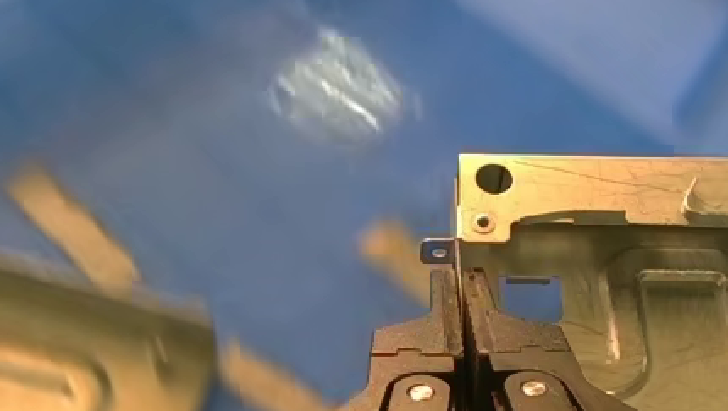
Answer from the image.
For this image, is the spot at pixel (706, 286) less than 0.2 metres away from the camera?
yes
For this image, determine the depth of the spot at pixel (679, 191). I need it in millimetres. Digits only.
170
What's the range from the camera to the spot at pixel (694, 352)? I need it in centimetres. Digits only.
15.9
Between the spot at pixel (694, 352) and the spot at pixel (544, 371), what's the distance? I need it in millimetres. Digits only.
63
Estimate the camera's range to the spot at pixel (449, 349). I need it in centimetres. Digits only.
12.9
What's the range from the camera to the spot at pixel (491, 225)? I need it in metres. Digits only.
0.166
